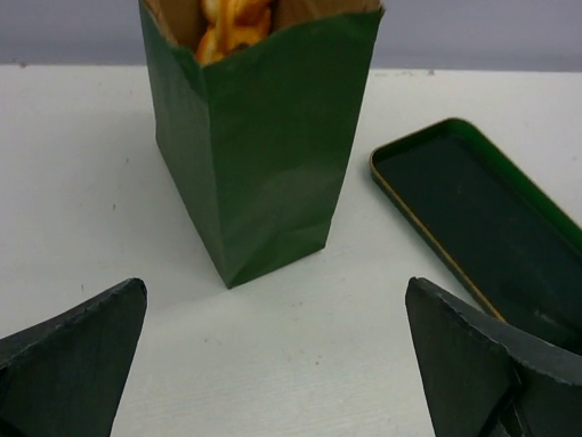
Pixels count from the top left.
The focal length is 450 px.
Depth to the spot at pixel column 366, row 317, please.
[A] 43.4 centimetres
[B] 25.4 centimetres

[A]

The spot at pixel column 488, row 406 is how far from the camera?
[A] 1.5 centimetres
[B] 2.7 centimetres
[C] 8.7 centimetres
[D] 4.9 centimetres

[C]

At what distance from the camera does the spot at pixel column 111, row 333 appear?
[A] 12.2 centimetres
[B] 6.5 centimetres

[A]

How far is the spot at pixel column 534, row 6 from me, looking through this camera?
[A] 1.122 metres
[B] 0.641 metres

[B]

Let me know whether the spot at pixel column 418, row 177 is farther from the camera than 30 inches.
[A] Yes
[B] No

[B]

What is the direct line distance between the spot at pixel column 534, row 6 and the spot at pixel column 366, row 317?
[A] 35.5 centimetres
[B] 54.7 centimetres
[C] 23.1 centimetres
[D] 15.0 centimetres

[B]

